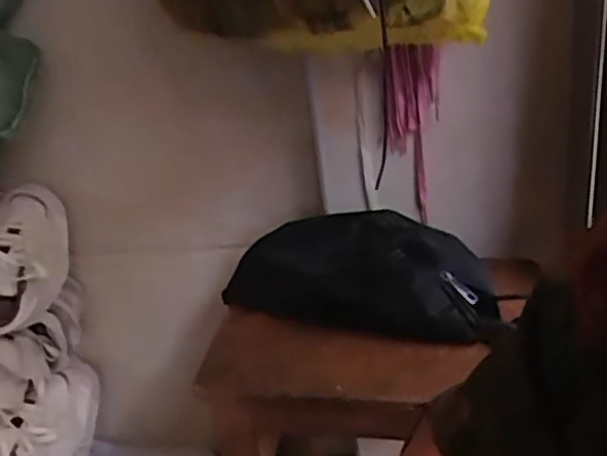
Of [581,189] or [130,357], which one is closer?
[581,189]

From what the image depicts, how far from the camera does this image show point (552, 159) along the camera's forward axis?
0.714m

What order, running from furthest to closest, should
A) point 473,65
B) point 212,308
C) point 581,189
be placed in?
point 212,308, point 581,189, point 473,65

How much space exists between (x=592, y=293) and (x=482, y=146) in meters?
0.452

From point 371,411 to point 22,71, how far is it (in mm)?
542

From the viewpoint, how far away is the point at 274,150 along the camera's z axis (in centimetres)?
100.7

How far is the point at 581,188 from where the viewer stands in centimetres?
72.3

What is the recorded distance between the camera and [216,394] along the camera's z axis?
653 mm

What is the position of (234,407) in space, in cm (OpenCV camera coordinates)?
(-6.8, 17.5, 65.4)

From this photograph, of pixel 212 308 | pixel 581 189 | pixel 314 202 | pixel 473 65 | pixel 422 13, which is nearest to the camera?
pixel 422 13

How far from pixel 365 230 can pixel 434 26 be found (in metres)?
0.245

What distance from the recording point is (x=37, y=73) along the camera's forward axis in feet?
2.702

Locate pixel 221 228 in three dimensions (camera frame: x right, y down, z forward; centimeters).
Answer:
(-13.6, 0.1, 111.9)

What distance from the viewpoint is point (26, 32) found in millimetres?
1025

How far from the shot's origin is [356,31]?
0.551 meters

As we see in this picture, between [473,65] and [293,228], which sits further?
[293,228]

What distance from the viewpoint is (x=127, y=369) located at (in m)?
1.044

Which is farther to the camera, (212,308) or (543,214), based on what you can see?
(212,308)

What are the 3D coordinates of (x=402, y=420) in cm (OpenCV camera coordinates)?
(8.8, 17.1, 59.7)

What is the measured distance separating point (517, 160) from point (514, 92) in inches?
3.02

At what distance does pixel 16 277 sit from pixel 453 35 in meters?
0.559

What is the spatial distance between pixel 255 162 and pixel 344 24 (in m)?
0.493

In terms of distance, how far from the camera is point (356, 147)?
706 millimetres
